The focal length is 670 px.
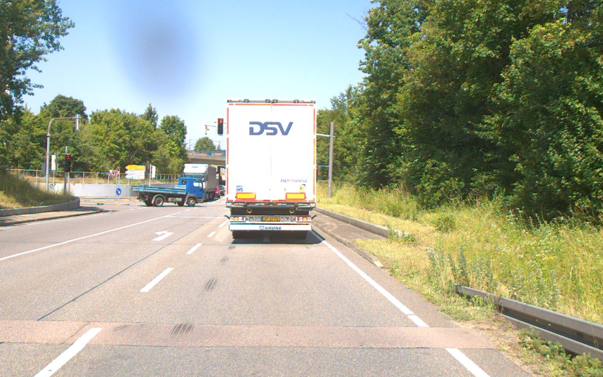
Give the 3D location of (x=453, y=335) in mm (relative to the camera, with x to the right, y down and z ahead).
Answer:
(1599, 1469, 7104)

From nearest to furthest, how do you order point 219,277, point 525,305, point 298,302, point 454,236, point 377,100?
point 525,305 → point 298,302 → point 219,277 → point 454,236 → point 377,100

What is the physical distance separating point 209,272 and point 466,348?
6.52m

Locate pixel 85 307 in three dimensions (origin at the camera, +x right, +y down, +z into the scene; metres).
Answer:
(-2.74, 1.44, 8.42)

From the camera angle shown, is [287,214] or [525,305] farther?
[287,214]

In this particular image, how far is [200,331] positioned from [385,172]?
103ft

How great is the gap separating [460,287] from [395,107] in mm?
26173

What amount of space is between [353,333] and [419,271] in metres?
5.21

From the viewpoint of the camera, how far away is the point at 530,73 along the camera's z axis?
19.0 meters

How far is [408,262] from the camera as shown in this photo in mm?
14167

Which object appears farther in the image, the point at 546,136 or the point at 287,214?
the point at 287,214

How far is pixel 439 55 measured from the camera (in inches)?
986

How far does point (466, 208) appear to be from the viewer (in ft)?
66.6

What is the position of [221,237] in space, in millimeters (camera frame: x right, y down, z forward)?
(-2575, 1494, 21429)

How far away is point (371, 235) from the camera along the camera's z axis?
70.6 ft

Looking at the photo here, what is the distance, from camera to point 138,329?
7075 millimetres

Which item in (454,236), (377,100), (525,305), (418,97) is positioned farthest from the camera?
(377,100)

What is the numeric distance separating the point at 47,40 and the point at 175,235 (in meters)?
18.9

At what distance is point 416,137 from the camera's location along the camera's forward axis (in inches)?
1200

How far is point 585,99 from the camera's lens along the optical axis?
16.7 meters

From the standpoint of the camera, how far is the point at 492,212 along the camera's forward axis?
18.8m

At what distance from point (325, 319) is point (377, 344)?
1183mm
